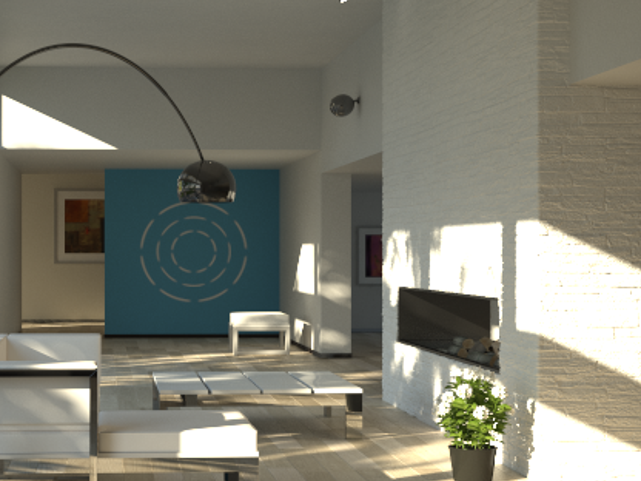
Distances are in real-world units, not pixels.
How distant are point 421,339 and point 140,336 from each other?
8153 millimetres

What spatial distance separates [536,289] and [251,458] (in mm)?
1821

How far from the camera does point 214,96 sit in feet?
46.9

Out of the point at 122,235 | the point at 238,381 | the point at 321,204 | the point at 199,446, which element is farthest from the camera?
the point at 122,235

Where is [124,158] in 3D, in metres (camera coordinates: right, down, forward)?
(-2.25, -0.94, 15.52)

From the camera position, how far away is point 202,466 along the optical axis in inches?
228

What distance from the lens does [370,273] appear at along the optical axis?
19.2m

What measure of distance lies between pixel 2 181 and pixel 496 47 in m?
8.81

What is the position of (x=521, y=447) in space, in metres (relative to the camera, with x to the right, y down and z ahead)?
(1.01, 1.05, 7.07)

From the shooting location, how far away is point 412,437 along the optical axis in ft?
27.7

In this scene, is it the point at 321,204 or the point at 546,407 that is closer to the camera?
the point at 546,407

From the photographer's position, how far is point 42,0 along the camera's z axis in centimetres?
1032

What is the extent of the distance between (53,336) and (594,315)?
2965mm

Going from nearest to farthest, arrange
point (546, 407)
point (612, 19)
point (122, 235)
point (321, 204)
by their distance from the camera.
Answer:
point (612, 19) < point (546, 407) < point (321, 204) < point (122, 235)

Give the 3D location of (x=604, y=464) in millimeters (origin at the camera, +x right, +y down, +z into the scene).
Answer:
(1387, 1102, 6873)

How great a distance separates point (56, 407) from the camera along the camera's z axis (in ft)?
18.7

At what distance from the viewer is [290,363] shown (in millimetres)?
13863

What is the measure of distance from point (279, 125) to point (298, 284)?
8.10 feet

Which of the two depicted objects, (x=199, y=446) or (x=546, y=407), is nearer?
(x=199, y=446)

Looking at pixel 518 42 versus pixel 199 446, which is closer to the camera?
pixel 199 446

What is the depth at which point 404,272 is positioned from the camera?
975 cm

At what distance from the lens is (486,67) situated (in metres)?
7.74

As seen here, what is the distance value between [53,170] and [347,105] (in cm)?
673
